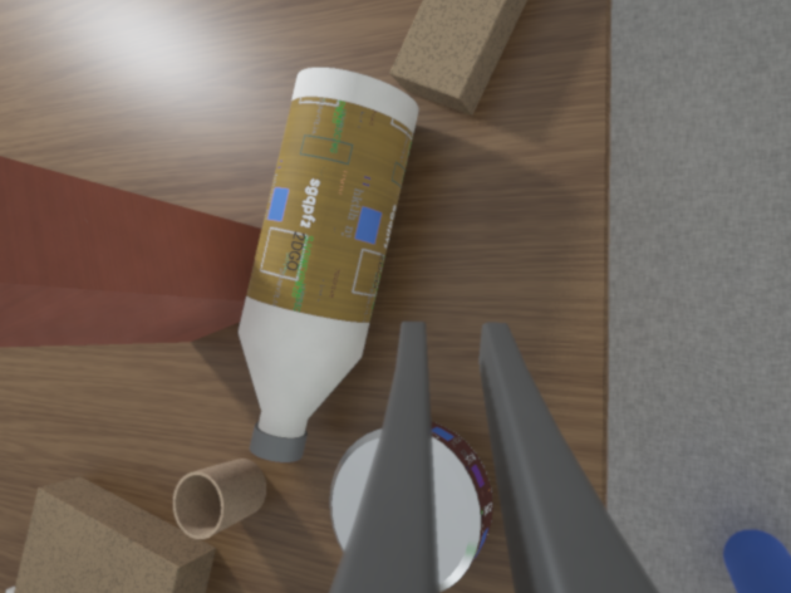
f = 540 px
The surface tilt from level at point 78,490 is 90°.
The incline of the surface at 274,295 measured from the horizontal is 0°.
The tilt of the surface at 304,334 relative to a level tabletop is 33°.
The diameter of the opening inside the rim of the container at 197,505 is 0.035 metres.
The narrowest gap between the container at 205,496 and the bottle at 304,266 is 0.032 metres.
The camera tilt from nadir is 24°.
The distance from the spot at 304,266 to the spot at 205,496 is 0.180 metres.
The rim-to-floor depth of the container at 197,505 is 0.034 metres.
